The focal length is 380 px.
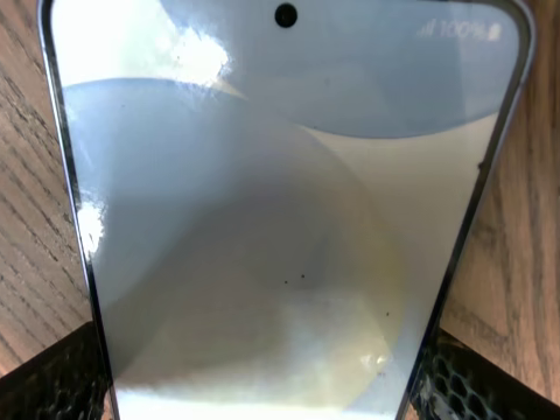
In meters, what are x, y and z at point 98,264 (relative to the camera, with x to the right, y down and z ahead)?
(-0.037, 0.011, 0.075)

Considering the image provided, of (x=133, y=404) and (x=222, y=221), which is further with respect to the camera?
(x=133, y=404)

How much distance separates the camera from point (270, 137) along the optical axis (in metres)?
0.064

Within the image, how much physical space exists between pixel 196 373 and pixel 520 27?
94 mm

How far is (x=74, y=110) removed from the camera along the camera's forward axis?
62mm

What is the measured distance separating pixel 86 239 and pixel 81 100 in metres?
0.027

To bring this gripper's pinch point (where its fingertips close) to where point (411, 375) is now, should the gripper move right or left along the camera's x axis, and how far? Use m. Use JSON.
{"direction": "right", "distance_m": 0.035}

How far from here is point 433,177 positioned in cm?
6.8

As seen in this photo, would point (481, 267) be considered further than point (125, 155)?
Yes

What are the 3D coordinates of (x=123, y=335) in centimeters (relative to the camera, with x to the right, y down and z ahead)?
(-3.5, 2.8, 8.3)

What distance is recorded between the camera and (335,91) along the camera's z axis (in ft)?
0.199

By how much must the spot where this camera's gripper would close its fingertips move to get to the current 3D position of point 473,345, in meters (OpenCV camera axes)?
(0.054, 0.002, 0.005)

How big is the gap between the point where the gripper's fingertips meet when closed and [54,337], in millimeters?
57

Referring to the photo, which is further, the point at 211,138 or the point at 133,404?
the point at 133,404

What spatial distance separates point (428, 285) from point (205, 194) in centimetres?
4.9

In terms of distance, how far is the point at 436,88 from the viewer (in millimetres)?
61

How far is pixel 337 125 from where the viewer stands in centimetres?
6.3

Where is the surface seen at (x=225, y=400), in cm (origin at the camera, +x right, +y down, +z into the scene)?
(-1.3, 4.7, 9.2)

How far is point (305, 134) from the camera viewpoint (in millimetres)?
64

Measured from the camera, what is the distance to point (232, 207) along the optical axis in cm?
7.0

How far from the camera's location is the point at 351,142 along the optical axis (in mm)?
65

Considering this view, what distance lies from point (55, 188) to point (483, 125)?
8.4 centimetres

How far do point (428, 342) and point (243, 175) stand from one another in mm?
60

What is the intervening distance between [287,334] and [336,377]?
0.057 ft
